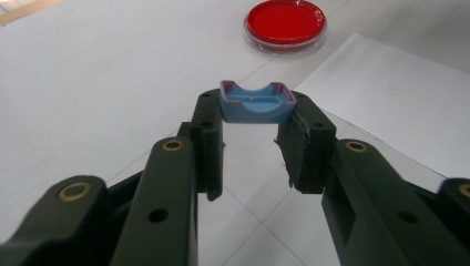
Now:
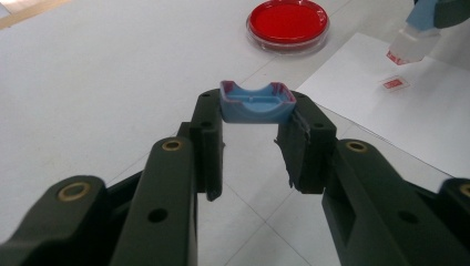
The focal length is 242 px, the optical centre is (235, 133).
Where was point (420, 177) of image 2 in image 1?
[416, 179]
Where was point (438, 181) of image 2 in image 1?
[436, 182]
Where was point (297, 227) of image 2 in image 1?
[294, 229]
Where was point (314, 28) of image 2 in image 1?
[311, 28]
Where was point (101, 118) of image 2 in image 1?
[97, 118]
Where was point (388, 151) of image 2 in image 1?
[385, 152]
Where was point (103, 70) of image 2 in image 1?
[100, 70]
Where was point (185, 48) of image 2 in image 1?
[182, 48]
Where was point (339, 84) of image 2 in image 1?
[336, 85]
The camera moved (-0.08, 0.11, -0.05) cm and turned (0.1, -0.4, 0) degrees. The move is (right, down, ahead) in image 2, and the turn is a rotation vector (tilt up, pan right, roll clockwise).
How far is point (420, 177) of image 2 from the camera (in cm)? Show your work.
In image 1: (416, 179)
Lens distortion: small
Corrected for the turn = (416, 179) rotated by (-0.1, 0.4, 0) degrees = (419, 180)
Disparity in y = 180 − 177 = 3 px, too small to triangulate
Depth ≈ 14.7 cm
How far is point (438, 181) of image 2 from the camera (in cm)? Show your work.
In image 1: (436, 182)
Lens distortion: small
Corrected for the turn = (436, 182) rotated by (-0.1, 0.4, 0) degrees = (439, 183)
Disparity in y = 183 − 181 = 2 px, too small to triangulate
Depth ≈ 14.5 cm
